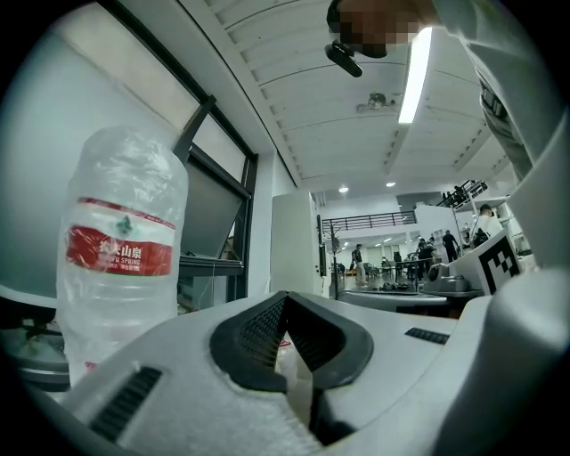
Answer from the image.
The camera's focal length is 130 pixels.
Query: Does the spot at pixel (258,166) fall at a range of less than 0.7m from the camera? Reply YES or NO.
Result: NO
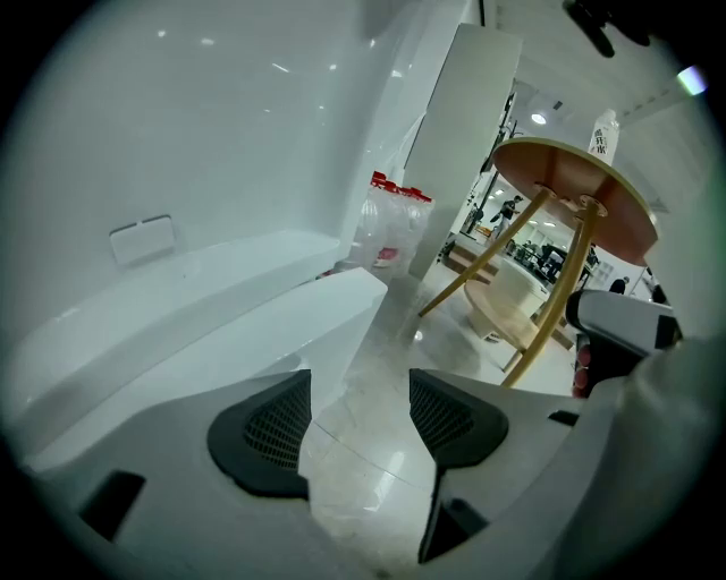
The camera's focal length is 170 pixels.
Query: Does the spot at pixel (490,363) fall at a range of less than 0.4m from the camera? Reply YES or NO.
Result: NO
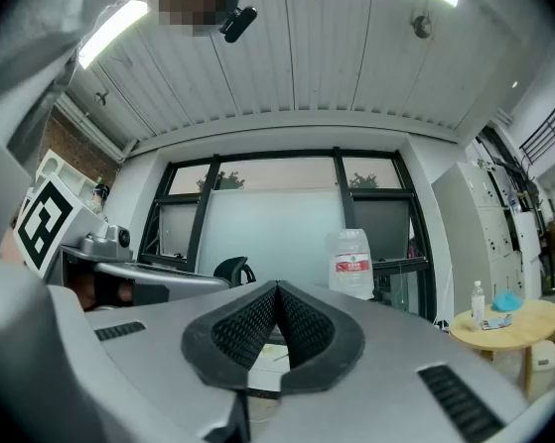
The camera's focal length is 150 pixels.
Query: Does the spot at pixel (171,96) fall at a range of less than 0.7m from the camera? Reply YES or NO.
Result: NO
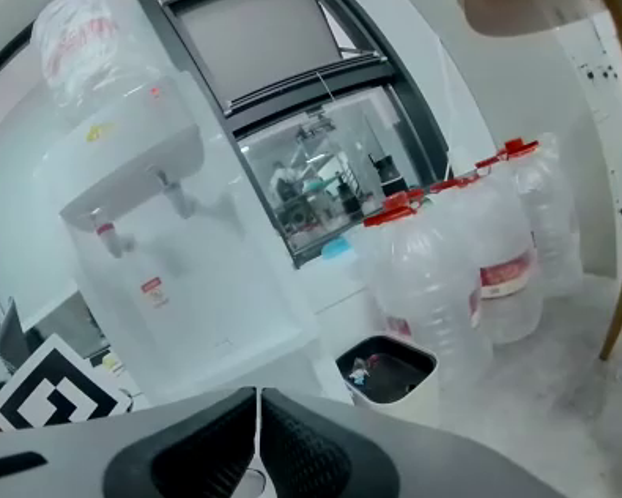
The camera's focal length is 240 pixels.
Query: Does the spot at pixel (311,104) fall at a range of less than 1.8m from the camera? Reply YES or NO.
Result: YES
